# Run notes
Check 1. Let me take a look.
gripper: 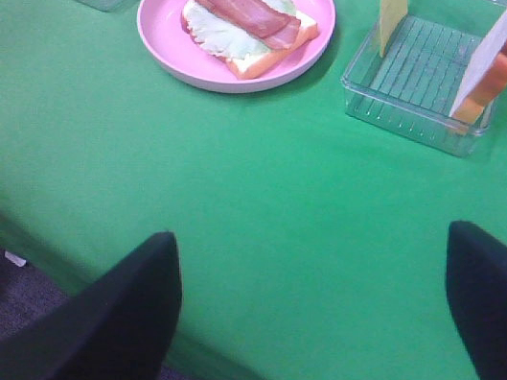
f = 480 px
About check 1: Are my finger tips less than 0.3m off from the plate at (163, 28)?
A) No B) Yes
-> A
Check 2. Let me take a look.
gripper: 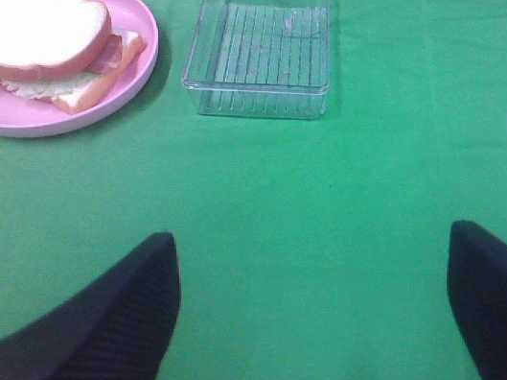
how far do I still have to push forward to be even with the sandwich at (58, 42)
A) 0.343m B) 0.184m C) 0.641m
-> A
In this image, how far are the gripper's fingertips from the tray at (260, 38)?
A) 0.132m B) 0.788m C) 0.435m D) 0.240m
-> C
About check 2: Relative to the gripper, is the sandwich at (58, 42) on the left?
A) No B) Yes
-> B
